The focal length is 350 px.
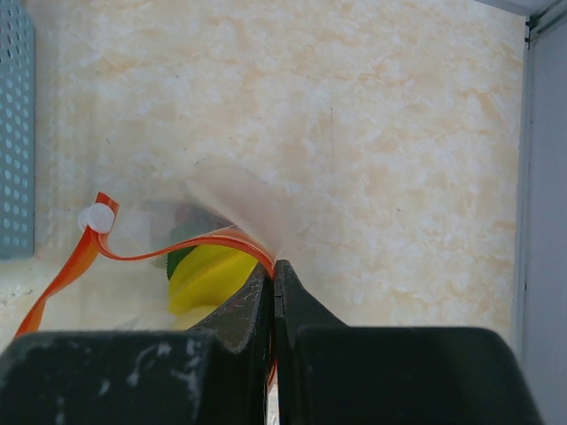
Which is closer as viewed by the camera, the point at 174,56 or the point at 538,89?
the point at 174,56

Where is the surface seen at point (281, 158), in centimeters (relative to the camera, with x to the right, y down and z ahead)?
(-0.3, -6.8, 41.7)

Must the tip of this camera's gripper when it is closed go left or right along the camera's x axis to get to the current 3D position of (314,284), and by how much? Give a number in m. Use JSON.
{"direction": "right", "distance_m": 0.039}

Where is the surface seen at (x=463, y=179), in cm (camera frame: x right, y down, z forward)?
(24.0, -4.8, 45.8)

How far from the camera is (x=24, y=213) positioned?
332mm

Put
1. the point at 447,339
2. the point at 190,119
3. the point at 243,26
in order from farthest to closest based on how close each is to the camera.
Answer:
1. the point at 243,26
2. the point at 190,119
3. the point at 447,339

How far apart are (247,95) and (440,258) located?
1.029ft

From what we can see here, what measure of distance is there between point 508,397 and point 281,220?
375 millimetres

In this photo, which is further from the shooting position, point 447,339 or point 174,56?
point 174,56

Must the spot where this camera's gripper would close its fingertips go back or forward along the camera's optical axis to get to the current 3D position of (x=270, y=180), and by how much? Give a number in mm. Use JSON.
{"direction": "forward", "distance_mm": 261}

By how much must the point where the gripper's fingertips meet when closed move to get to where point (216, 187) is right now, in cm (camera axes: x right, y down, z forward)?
(-7.3, -5.2, 24.8)

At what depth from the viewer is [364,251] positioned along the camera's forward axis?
1.368 ft

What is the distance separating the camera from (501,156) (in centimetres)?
47.6

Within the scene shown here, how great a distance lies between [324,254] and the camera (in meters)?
0.407

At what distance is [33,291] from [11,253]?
6.2cm

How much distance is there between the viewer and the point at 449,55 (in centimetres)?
48.8

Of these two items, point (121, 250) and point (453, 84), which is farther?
point (453, 84)

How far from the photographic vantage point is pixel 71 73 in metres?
0.389

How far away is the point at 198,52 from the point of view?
42.0 centimetres

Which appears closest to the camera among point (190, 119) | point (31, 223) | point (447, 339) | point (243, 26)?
point (447, 339)

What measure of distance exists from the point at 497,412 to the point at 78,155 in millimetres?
431

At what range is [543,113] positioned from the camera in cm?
51.8

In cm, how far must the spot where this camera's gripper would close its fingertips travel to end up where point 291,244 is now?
25.4

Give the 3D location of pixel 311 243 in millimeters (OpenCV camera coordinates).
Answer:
(33, 33, 406)

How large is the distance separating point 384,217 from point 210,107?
250 mm

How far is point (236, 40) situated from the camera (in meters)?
0.432

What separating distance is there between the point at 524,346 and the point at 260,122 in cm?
46.7
